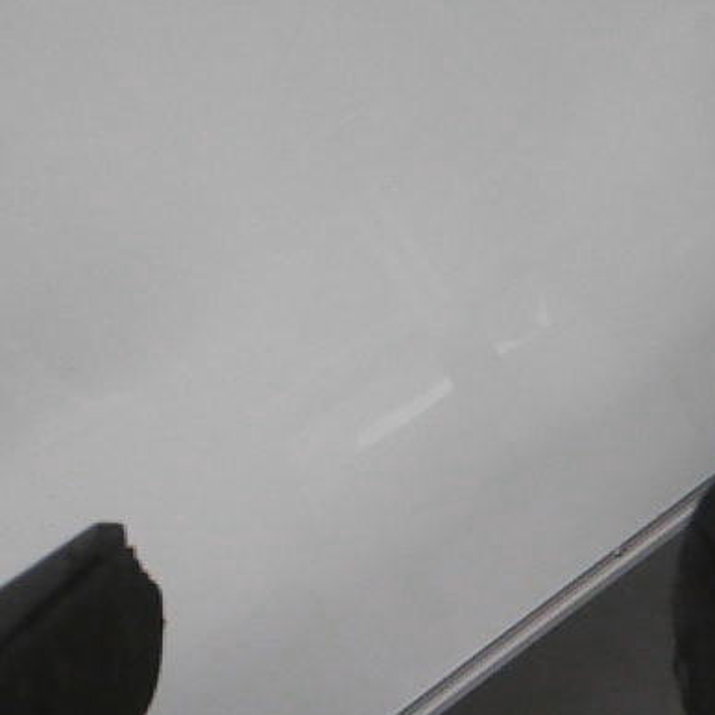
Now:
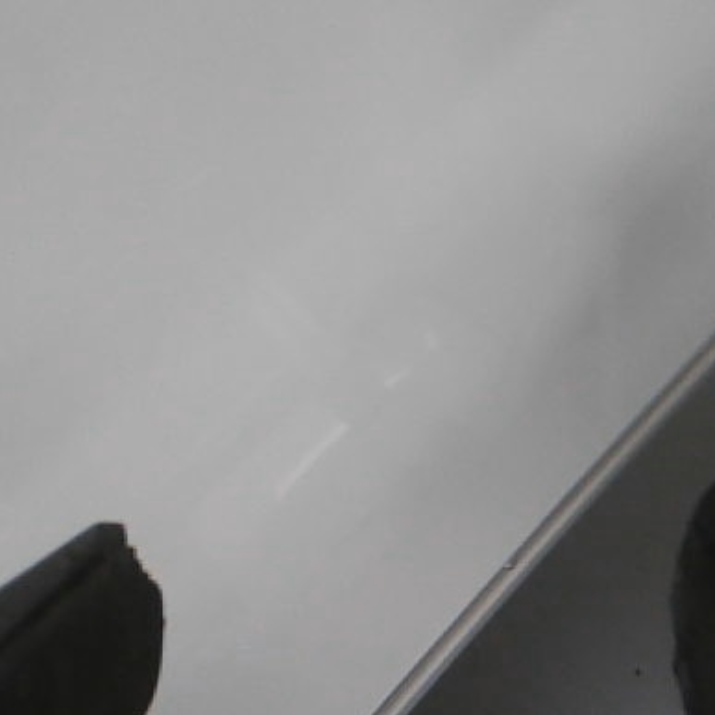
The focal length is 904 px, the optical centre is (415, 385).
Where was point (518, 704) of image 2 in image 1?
[568, 697]
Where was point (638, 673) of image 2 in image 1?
hidden
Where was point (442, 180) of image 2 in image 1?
[639, 156]
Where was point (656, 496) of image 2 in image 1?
out of view
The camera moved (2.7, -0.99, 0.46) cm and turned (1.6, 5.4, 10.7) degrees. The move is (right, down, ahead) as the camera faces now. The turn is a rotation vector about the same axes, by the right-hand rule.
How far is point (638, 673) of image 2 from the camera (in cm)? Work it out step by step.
Same point in image 1: hidden, so can't triangulate
Depth ≈ 111.5 cm
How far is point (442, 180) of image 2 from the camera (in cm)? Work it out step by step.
Same point in image 1: (639, 156)
Lens distortion: small
With the camera's turn undone = (639, 156) rotated by (-1.6, -5.4, -10.7) degrees = (507, 157)
Shift in x = 507 - 442 = 65 px
Pixels from centre = 507 - 415 = 92 px
Depth = (focal length × move right - pixels from centre × move ahead) / shift = (904 × 2.7 - 92 × 0.46) / 65 = (2440.8 - 42.32) / 65 = 2398.48 / 65 = 36.9 cm
